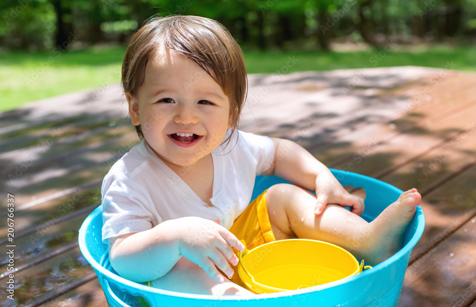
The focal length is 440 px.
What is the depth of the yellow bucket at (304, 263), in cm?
120.3
